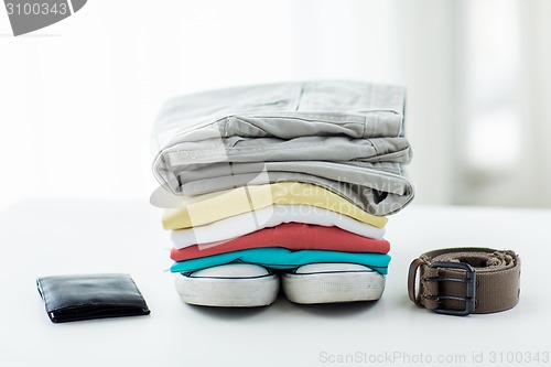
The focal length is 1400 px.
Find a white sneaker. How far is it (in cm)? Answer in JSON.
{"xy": [229, 285], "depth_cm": 137.2}
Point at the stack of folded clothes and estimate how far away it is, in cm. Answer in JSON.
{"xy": [282, 191], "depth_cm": 137.5}
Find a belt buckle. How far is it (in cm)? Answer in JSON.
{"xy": [467, 284], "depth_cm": 134.0}
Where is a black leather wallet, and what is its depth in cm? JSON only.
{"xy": [90, 297], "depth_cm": 137.3}
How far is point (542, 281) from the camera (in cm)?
146.0
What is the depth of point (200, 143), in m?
1.372
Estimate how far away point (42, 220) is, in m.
1.696
